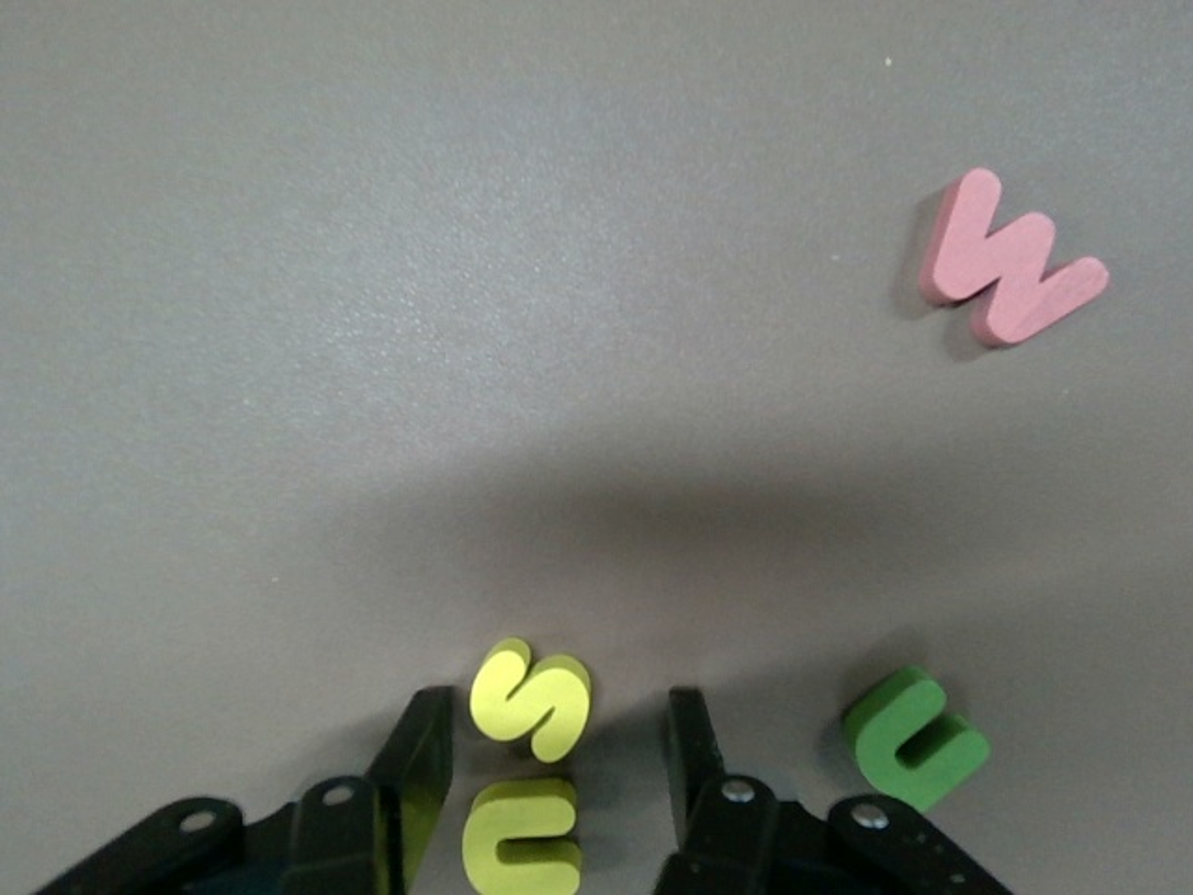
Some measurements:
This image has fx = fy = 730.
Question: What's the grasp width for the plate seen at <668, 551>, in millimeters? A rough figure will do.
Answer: can't see any plate

Question: Give the pixel coordinates of any yellow letters.
Answer: <532, 700>

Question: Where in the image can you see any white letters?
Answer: white letters not visible

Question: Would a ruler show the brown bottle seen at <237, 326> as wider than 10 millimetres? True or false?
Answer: not in the image

